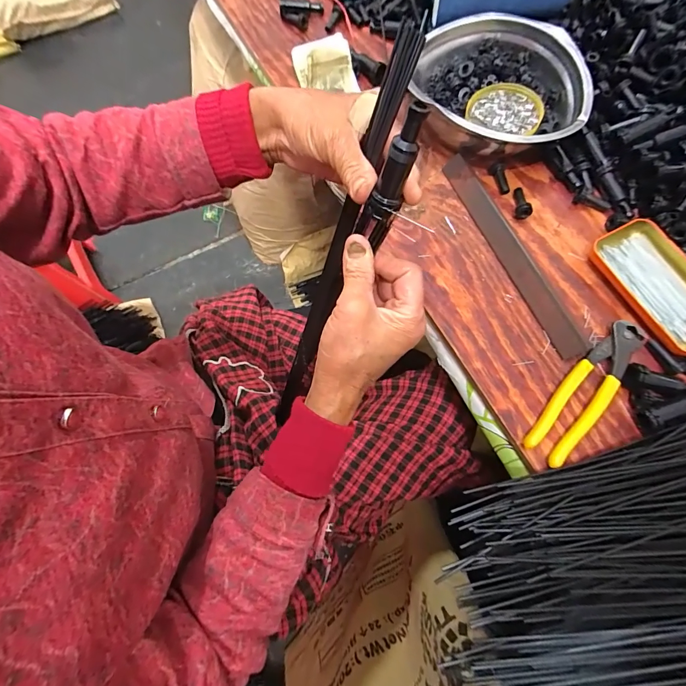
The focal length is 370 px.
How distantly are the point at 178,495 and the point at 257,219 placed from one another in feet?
3.43

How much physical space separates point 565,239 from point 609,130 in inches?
5.87

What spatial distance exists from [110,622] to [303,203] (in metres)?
1.05

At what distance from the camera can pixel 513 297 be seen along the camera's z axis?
1.292 feet

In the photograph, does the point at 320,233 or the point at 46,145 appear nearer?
the point at 46,145

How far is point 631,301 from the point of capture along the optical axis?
0.38 m

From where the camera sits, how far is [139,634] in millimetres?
179

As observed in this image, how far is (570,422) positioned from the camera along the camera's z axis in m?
0.35

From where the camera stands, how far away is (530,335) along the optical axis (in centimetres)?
38.1

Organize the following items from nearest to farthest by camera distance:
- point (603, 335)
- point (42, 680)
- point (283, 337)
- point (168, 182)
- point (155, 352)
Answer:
1. point (42, 680)
2. point (168, 182)
3. point (603, 335)
4. point (155, 352)
5. point (283, 337)

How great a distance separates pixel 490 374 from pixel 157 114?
378 millimetres

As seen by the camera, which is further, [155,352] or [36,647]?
[155,352]

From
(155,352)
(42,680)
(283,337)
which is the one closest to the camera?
(42,680)

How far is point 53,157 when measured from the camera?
286 mm

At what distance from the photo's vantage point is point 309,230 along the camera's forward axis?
1192 millimetres

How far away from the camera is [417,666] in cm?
58.0

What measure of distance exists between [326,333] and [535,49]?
47.5 cm

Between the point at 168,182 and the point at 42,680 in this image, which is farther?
the point at 168,182

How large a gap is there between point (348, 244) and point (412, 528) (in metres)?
0.79

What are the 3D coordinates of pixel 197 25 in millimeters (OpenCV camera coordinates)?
(-355, -775, 895)

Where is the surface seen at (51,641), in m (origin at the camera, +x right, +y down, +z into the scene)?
(-0.113, 0.116, 0.142)

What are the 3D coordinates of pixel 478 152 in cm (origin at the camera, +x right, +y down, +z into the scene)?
(16.5, -23.1, 44.5)

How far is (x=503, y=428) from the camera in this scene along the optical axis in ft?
1.18
